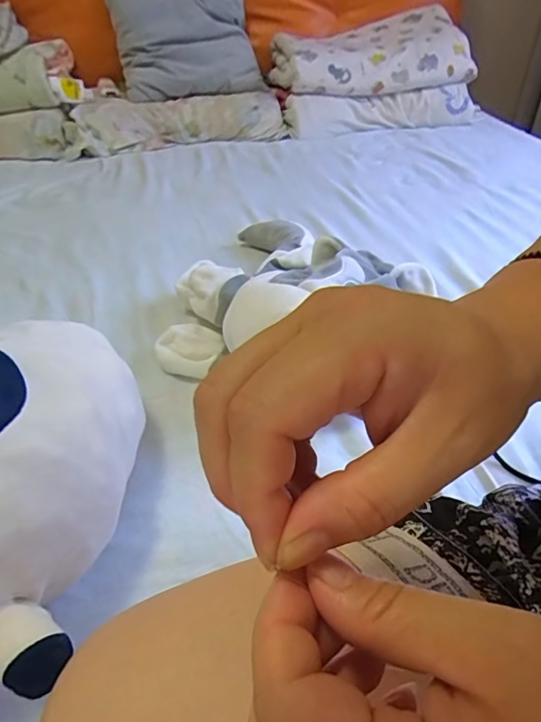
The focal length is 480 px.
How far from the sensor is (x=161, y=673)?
0.202 meters

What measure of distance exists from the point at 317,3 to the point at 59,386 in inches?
72.36

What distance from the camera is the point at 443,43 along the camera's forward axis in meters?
1.531

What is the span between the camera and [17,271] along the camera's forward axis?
849 mm

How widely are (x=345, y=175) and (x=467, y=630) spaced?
1.197 m

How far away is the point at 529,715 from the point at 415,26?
1905 mm

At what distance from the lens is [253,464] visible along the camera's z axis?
12.0cm

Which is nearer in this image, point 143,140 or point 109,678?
point 109,678

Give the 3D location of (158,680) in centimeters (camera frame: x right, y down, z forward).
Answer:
(-4.9, 14.0, 20.0)

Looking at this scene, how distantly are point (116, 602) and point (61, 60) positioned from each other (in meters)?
1.616

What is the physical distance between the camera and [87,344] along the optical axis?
461 mm

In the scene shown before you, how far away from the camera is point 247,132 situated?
4.817ft

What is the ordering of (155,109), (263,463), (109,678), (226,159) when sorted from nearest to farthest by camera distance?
(263,463)
(109,678)
(226,159)
(155,109)

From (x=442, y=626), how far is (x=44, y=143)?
152.8 centimetres

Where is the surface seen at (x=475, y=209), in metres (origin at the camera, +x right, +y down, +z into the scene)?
(0.420, -0.301, 0.992)

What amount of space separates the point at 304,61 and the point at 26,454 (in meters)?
1.462

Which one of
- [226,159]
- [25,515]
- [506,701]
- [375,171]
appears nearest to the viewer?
[506,701]

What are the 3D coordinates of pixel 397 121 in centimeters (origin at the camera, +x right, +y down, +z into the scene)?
(38.9, -70.7, 151.5)

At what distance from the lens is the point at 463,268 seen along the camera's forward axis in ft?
2.545

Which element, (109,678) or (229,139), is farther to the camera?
(229,139)

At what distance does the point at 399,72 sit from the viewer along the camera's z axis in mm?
1488

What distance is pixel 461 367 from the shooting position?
0.127 metres
